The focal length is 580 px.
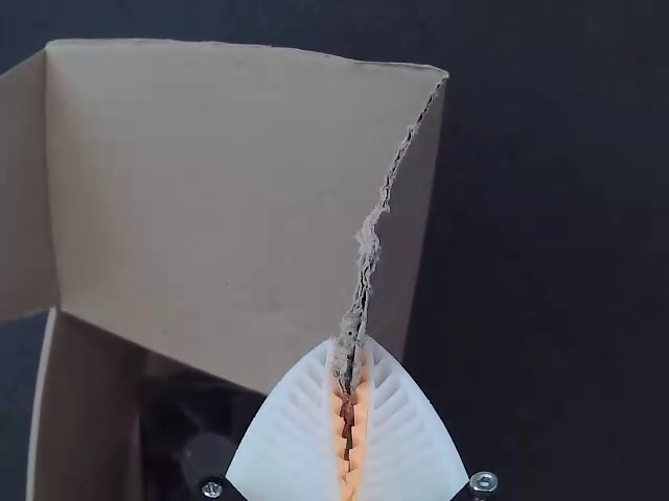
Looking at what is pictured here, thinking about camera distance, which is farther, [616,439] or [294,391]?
[616,439]

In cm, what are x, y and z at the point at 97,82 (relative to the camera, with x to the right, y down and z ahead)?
(-9.9, -7.3, 20.2)

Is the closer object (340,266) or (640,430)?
(340,266)

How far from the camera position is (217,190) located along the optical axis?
0.195 metres

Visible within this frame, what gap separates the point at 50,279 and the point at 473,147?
8.85 inches

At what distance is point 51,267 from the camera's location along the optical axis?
0.232m

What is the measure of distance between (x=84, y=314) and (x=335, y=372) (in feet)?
0.500

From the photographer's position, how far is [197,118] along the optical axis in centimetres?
19.1

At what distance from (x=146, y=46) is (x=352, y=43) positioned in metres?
0.165

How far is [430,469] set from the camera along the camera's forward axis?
110 millimetres

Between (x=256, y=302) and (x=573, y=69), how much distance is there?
224 mm

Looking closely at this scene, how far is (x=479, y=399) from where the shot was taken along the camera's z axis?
0.277m

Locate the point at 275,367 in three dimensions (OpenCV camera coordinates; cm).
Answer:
(-2.4, 3.8, 20.5)

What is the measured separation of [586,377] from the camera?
0.264 metres

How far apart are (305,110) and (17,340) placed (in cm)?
31.7

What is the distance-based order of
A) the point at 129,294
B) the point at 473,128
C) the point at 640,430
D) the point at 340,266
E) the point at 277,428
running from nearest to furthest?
the point at 277,428 → the point at 340,266 → the point at 129,294 → the point at 640,430 → the point at 473,128

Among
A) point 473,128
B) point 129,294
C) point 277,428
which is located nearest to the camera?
point 277,428

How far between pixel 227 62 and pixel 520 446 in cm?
22.4

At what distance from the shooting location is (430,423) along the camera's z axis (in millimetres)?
119

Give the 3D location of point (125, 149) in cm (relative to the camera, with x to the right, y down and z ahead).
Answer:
(-8.4, -4.4, 20.5)

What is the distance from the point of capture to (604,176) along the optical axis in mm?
276

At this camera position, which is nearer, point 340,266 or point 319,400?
point 319,400

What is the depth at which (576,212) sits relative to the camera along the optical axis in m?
0.278
